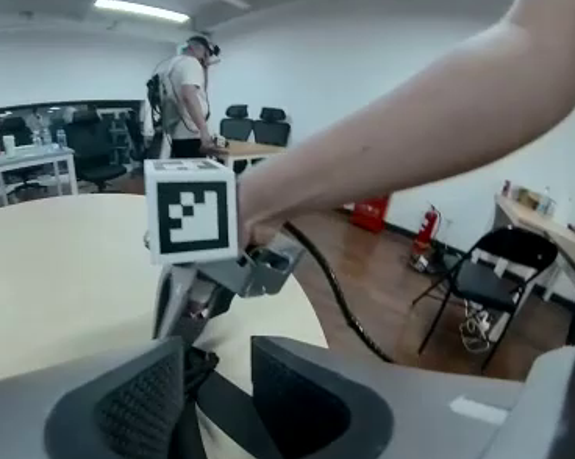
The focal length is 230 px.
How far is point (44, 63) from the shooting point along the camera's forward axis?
1.798 meters

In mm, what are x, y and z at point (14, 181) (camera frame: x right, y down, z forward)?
(-4059, -751, 1997)

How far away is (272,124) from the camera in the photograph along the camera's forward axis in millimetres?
2922

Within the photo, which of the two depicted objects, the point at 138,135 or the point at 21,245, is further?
the point at 138,135

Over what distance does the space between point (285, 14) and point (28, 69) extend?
3.815m

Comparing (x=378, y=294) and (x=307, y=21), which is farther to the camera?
(x=307, y=21)

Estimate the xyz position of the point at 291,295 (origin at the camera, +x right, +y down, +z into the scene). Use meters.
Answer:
(0.009, 0.110, 0.391)

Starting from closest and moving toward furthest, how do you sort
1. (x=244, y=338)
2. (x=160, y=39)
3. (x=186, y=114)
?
(x=244, y=338) < (x=186, y=114) < (x=160, y=39)

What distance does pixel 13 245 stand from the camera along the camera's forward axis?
0.293 metres

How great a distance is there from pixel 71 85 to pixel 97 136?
66.36 inches

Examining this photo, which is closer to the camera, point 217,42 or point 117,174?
point 117,174

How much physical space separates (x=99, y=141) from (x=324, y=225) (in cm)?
278.9

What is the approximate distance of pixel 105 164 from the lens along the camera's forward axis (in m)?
2.144

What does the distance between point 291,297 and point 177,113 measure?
5.282ft

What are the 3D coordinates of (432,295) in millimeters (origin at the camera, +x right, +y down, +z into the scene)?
(1147, 506, 1790)

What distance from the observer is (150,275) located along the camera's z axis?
369 millimetres

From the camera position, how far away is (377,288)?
1.806 m

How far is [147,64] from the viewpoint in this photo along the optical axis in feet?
10.442

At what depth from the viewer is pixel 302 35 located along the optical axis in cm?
251.1

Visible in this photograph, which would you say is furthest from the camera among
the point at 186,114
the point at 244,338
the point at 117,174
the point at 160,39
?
the point at 160,39

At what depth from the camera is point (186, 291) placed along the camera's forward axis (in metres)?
0.183

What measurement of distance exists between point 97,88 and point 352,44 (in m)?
3.871

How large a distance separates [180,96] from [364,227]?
7.426 feet
